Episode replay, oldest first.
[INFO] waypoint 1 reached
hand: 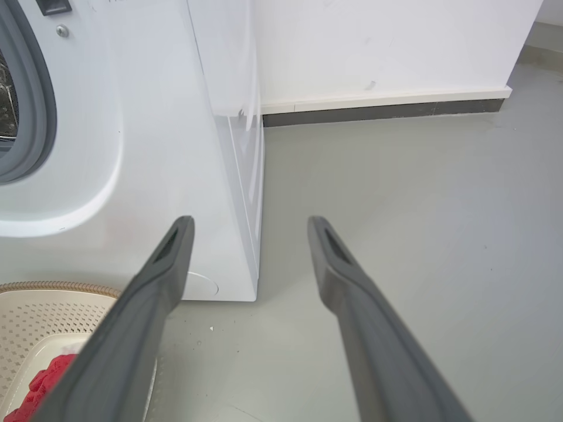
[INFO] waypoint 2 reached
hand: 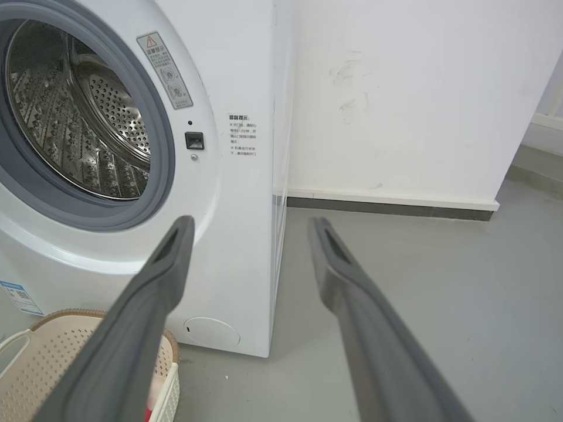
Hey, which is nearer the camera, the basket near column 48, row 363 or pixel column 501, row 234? the basket near column 48, row 363
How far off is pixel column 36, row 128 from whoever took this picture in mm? 502 mm
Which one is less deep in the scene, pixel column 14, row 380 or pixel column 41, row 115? pixel column 14, row 380
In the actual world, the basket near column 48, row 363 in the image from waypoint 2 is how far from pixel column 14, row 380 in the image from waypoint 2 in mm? 68 mm
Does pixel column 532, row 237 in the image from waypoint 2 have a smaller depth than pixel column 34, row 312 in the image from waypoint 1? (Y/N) N
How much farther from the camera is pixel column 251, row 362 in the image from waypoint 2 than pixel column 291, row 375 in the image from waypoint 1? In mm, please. 156 mm
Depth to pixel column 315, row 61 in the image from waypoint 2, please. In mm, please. 803 mm
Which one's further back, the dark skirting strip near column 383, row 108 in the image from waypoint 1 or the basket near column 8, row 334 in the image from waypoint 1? the dark skirting strip
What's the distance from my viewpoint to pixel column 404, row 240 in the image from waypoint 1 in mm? 610 mm
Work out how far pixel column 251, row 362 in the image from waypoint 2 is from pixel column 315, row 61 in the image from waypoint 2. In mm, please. 775 mm
